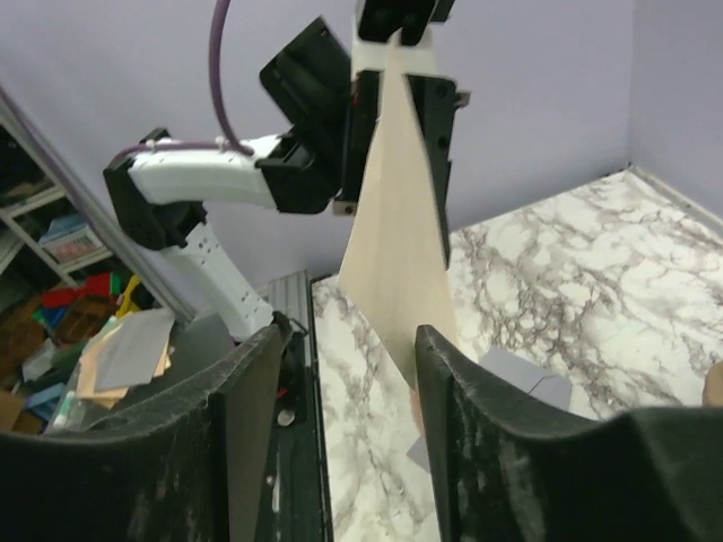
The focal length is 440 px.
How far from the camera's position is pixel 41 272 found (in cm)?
262.0

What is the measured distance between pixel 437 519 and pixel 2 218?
2.883 m

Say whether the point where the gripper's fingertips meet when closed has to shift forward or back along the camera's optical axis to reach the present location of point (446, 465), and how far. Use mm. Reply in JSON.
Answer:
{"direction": "back", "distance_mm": 62}

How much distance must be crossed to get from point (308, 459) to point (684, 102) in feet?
2.798

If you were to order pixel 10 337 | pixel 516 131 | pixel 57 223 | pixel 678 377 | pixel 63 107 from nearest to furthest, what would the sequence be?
pixel 678 377 → pixel 63 107 → pixel 516 131 → pixel 10 337 → pixel 57 223

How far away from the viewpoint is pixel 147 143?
19.25 inches

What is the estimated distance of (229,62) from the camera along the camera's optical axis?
2.381ft

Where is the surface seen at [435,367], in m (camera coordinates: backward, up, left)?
(-0.103, -0.022, -0.016)

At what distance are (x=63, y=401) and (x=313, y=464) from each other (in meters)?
0.630

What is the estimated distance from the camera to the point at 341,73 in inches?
13.22

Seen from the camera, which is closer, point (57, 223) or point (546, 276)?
point (546, 276)

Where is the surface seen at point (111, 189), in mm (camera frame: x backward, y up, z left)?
(-500, 97, 289)

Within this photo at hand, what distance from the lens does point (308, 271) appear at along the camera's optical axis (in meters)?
1.026

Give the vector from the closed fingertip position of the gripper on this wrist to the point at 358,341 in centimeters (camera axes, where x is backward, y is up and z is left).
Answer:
(-66.2, -10.4, 0.6)

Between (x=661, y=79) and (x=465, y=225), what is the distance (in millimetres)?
441

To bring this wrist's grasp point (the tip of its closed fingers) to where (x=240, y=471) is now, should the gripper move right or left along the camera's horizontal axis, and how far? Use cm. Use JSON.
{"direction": "left", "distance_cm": 2.1}

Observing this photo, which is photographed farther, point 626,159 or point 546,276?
point 626,159

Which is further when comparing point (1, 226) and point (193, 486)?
point (1, 226)

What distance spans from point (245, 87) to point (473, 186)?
495 mm

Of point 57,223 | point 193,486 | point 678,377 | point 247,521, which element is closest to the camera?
point 193,486

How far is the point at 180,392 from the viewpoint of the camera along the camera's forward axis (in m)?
0.089

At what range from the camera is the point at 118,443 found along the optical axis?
0.051 meters

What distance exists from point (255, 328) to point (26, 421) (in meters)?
1.910

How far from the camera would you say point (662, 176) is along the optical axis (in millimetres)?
861

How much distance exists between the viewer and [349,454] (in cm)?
65.0

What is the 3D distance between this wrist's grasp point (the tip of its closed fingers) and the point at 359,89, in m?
0.182

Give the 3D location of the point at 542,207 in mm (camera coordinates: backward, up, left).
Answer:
(-913, 139, -368)
